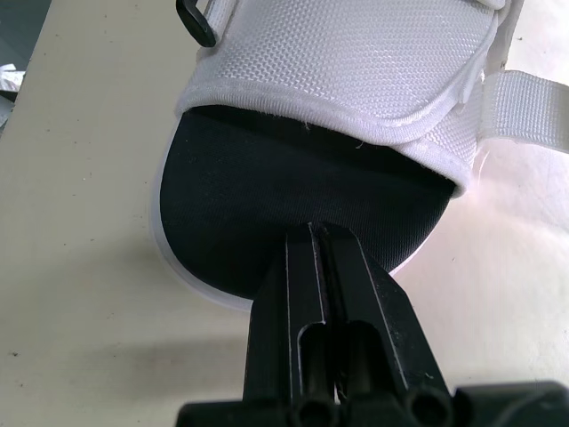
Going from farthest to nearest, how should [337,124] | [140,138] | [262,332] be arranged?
[140,138] → [337,124] → [262,332]

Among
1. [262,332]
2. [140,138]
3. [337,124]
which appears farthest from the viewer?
[140,138]

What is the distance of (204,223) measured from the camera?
0.095m

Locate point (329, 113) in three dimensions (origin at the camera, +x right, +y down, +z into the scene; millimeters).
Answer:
(11, -25, 85)

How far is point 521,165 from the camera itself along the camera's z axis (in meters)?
0.143

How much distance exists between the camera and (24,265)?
101 mm

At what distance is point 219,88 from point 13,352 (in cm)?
9.2

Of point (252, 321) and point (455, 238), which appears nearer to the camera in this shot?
point (252, 321)

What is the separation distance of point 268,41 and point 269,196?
41 mm

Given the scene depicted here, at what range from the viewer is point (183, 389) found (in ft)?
0.328

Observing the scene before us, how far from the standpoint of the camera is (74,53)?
127 millimetres

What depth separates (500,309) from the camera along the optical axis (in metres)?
0.119

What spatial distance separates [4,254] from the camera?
0.328ft

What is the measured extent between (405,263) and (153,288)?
7.9 centimetres

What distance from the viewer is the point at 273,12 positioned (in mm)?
92

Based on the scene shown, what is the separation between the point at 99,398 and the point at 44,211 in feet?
0.192

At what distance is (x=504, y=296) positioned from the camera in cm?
12.1

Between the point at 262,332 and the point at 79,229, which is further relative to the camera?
the point at 79,229

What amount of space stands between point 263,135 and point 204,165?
1.9 cm

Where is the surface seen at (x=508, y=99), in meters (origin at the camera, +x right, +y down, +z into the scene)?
(0.076, -0.039, 0.117)

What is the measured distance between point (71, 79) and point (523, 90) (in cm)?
16.0

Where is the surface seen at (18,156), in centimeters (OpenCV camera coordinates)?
(-8.7, -1.9, 11.1)

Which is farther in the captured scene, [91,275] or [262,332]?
[91,275]
